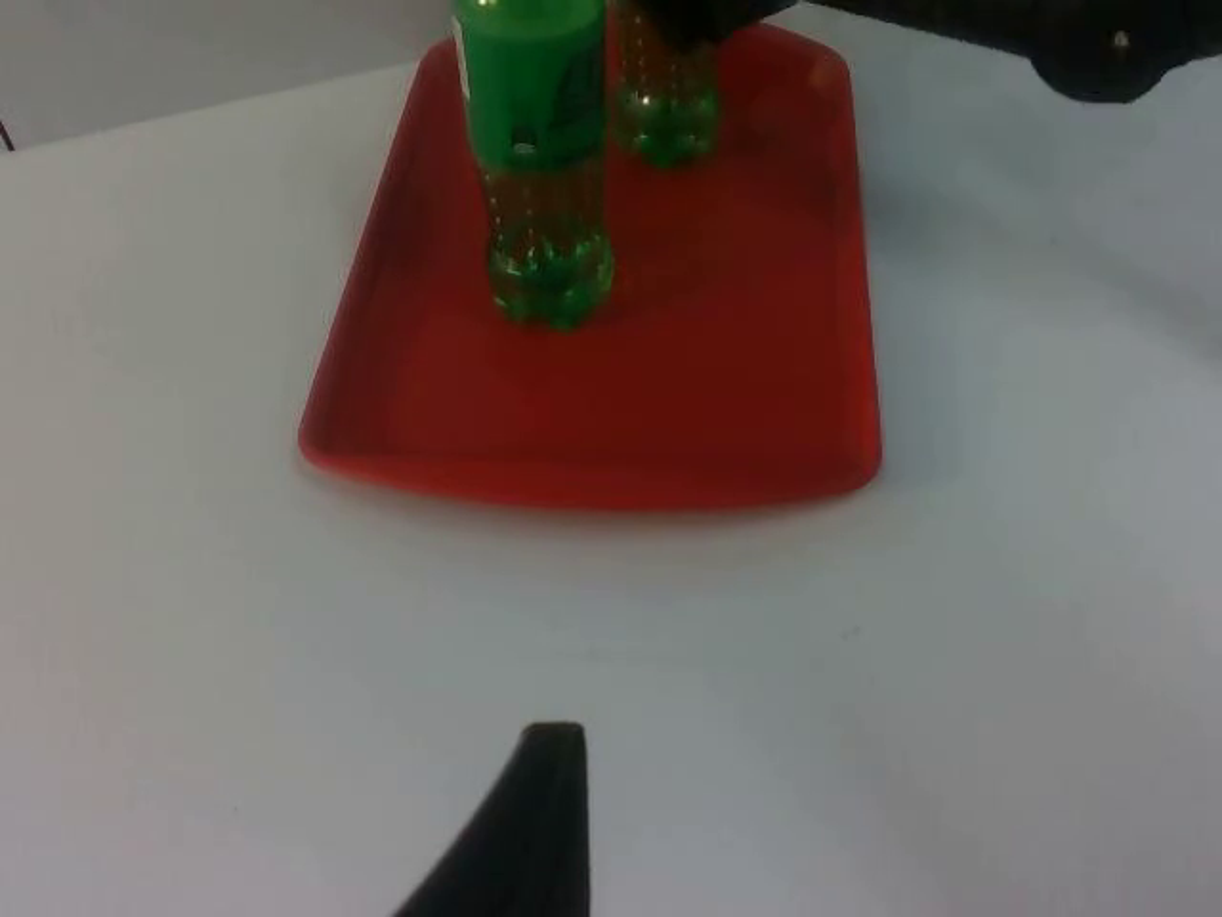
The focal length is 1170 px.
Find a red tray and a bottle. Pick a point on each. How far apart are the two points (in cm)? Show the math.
Red tray: pixel (715, 390), depth ≈ 54.4 cm
Bottle: pixel (531, 67), depth ≈ 45.8 cm
Difference across the image ≈ 14.2 cm
Depth difference = 54.4 - 45.8 = 8.6 cm
Straight-line distance = sqrt(difference across the image^2 + depth difference^2) = sqrt(14.2^2 + 8.6^2) = 16.6 cm
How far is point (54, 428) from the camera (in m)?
0.54
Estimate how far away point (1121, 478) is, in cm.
51.0
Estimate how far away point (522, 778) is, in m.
0.10
